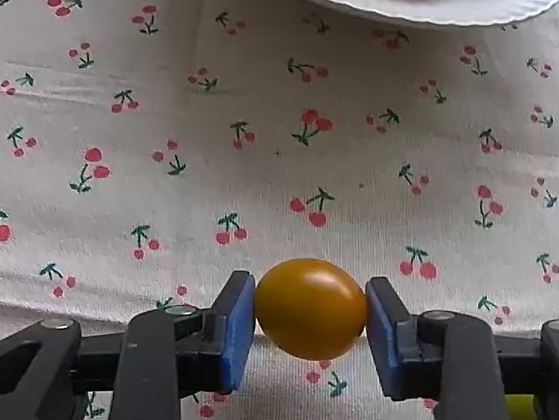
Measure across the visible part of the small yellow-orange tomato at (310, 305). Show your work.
Real size ≈ 2.7 cm
Edges: (302, 359), (318, 260)
Size in pixels = √((318 - 302)² + (359 - 260)²) = 100 px
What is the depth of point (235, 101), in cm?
22.4
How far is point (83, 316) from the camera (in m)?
0.17
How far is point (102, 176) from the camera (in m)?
0.20
